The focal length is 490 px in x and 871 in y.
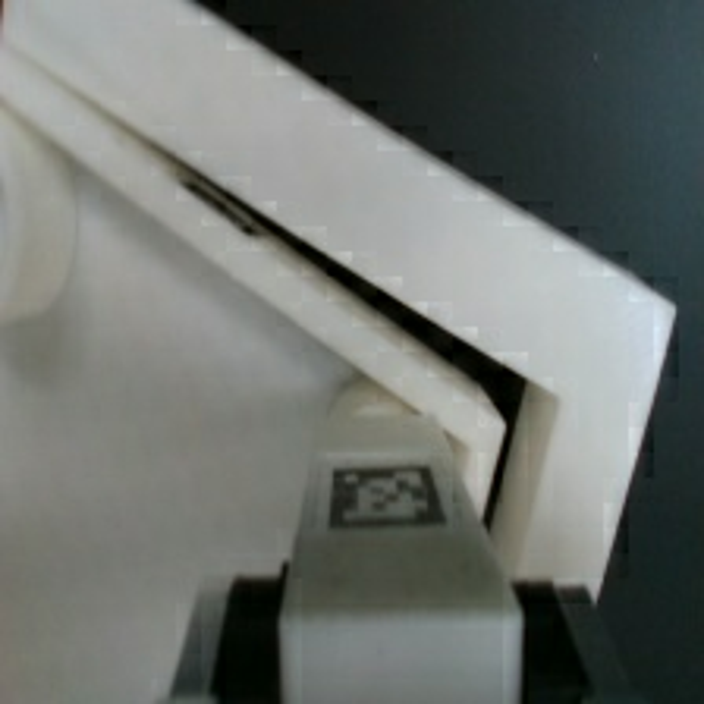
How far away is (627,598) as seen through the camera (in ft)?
0.508

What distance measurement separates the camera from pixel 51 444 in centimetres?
16.7

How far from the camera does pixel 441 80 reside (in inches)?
5.53

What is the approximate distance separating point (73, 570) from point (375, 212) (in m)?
0.131

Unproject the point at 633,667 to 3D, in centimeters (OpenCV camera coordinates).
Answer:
(8.7, 5.7, 15.7)

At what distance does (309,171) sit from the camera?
0.121 meters

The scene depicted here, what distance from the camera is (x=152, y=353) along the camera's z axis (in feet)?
0.519

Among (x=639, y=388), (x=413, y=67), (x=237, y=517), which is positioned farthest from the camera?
(x=237, y=517)

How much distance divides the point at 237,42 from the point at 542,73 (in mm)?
82

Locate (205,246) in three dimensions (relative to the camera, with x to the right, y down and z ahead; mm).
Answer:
(-38, -14, 124)

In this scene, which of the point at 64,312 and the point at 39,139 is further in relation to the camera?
the point at 64,312

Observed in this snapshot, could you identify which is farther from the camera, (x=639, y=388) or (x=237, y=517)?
(x=237, y=517)

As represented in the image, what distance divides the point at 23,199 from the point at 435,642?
0.409 ft

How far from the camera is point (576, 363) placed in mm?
119

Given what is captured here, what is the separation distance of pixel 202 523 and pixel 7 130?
83mm

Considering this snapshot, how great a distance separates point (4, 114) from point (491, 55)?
5.02 inches

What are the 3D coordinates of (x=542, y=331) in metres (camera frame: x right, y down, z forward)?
(0.044, -0.002, 0.119)

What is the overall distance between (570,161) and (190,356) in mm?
118

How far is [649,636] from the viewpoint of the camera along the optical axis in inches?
6.12

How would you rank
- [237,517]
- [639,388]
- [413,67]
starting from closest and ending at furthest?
[639,388] → [413,67] → [237,517]

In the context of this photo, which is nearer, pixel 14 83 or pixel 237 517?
pixel 14 83

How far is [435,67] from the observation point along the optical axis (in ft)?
0.460

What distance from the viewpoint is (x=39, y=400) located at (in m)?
0.165
